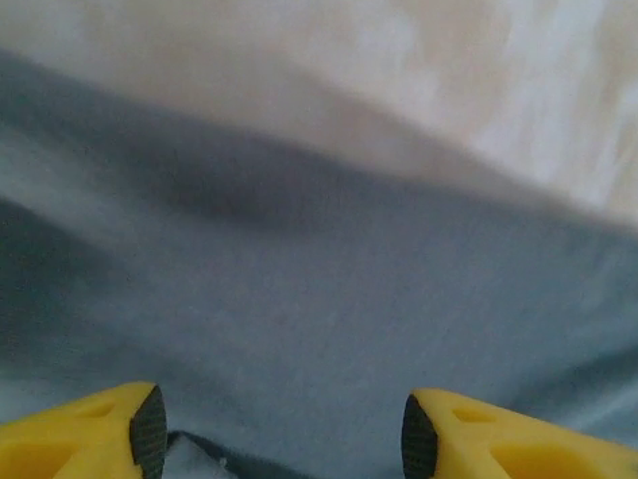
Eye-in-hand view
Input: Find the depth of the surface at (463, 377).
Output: 20.9 cm.
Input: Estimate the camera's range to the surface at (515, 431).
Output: 7.7 cm.
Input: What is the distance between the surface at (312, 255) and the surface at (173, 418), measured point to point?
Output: 6.0 cm.
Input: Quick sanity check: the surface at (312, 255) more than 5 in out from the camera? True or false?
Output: True.
